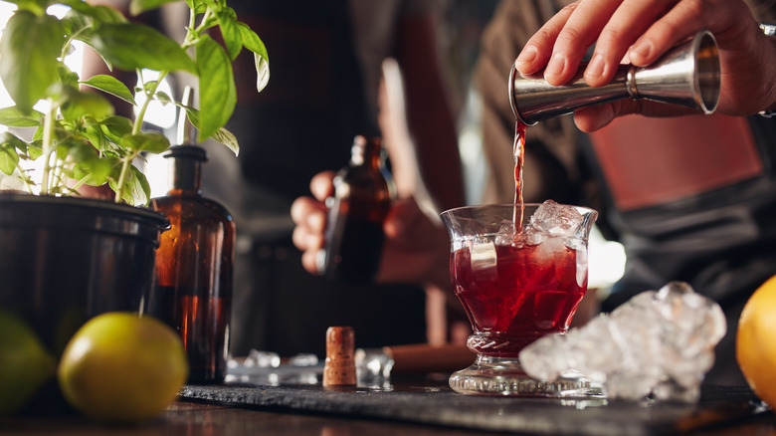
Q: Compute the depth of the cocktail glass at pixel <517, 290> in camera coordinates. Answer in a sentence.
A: Along the camera's viewing axis, the cocktail glass at pixel <517, 290> is 58.0 cm out.
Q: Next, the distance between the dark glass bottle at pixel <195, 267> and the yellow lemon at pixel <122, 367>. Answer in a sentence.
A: As the crow flies, the dark glass bottle at pixel <195, 267> to the yellow lemon at pixel <122, 367> is 17.4 cm.
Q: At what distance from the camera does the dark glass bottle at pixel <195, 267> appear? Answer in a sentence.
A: The depth at the dark glass bottle at pixel <195, 267> is 61.9 cm.
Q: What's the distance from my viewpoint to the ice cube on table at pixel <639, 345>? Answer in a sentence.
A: The depth at the ice cube on table at pixel <639, 345> is 46.4 cm.
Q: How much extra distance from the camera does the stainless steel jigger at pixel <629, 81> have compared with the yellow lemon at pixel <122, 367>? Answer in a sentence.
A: The stainless steel jigger at pixel <629, 81> is more remote from the camera than the yellow lemon at pixel <122, 367> by 11.1 cm.
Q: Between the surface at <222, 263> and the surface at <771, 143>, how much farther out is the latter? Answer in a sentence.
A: The depth of the surface at <771, 143> exceeds that of the surface at <222, 263> by 27.1 cm.
